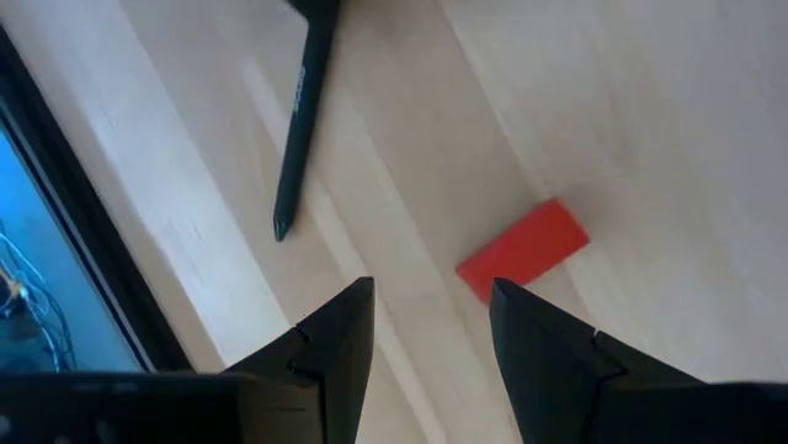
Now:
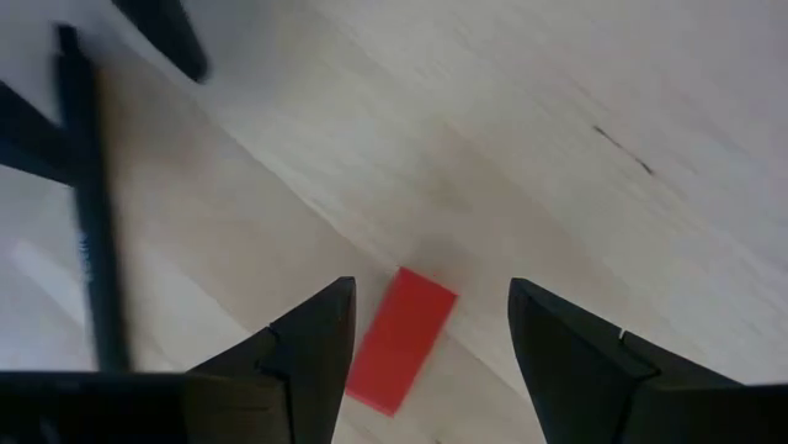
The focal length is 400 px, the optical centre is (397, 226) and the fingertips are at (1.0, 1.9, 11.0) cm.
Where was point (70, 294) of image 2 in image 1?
[275, 119]
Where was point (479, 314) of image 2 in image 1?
[598, 262]
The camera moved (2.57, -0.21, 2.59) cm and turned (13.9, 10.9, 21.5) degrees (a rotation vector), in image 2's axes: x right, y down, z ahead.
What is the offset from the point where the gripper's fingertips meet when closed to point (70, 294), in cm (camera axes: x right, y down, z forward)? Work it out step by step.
Same point in image 1: (275, 119)
Lens distortion: small
With the camera's turn undone = (275, 119) rotated by (-13.9, -10.9, -21.5) degrees = (175, 281)
Parallax in x = 175 − 70 = 105 px
Pixels from centre = 175 − 397 = -222 px
Depth = (focal length × move right − pixels from centre × move ahead) / parallax = (400 × 2.57 − (-222) × 2.59) / 105 = (1028 − (-574.98)) / 105 = 1602.98 / 105 = 15.3 cm
Right of the camera ≈ -12.7 cm
Down from the camera ≈ 2.6 cm
From the fingertips = (right, down, depth) − fingertips = (-12.7, 2.6, 15.3) − (1.0, 1.9, 11.0) = (-13.7, 0.7, 4.3) cm
Is that point where the fingertips would close? no
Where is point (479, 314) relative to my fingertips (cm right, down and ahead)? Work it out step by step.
Same point in image 1: (598, 262)
Lens distortion: small
With the camera's turn undone = (598, 262) rotated by (-13.9, -10.9, -21.5) degrees = (532, 294)
Parallax in x = 532 − 479 = 53 px
Pixels from centre = 532 − 397 = 135 px
Depth = (focal length × move right − pixels from centre × move ahead) / parallax = (400 × 2.57 − 135 × 2.59) / 53 = (1028 − 349.65) / 53 = 678.35 / 53 = 12.8 cm
Right of the camera = (x − centre x) × depth / focal length = (479 − 397) × 12.8 / 400 = 2.6 cm
Down from the camera = (y − centre y) × depth / focal length = (314 − 226) × 12.8 / 400 = 2.8 cm
From the fingertips = (right, down, depth) − fingertips = (2.6, 2.8, 12.8) − (1.0, 1.9, 11.0) = (1.6, 0.9, 1.8) cm
Is that point where the fingertips would close? maybe
